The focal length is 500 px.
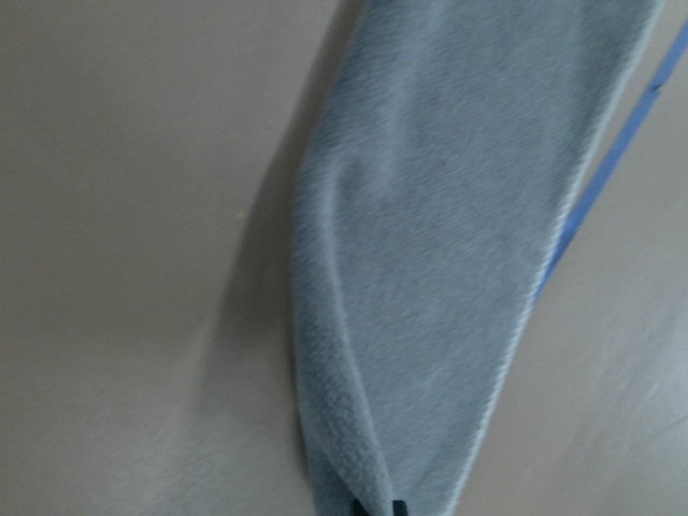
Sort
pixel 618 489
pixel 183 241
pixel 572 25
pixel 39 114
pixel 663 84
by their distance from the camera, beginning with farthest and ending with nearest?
1. pixel 618 489
2. pixel 663 84
3. pixel 572 25
4. pixel 183 241
5. pixel 39 114

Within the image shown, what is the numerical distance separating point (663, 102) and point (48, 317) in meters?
0.30

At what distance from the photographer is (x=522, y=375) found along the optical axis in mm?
251

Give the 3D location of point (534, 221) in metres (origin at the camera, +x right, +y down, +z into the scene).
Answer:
(0.087, -0.017, 0.227)

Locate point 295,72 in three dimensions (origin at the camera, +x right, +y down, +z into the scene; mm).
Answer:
(-17, -64, 171)

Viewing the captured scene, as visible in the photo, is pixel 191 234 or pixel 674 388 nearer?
pixel 191 234

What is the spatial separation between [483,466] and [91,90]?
0.763 ft

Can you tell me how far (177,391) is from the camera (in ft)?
0.56

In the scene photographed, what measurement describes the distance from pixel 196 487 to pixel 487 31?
0.20 m

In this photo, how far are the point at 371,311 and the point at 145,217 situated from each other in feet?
0.30

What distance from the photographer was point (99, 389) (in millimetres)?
160

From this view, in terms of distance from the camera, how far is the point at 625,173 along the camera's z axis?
10.15 inches

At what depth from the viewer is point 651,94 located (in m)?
0.26

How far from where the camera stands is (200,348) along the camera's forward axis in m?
0.17

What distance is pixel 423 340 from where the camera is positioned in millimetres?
212

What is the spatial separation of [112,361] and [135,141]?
70 mm

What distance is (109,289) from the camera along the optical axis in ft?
0.51

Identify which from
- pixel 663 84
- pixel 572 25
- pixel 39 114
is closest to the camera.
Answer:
pixel 39 114

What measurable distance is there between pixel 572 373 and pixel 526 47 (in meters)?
0.17

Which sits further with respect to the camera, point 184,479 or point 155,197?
point 184,479

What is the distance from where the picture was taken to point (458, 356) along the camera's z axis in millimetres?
222

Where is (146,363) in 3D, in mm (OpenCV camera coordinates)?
(-65, 34, 165)

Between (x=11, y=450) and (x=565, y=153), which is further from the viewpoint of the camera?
(x=565, y=153)
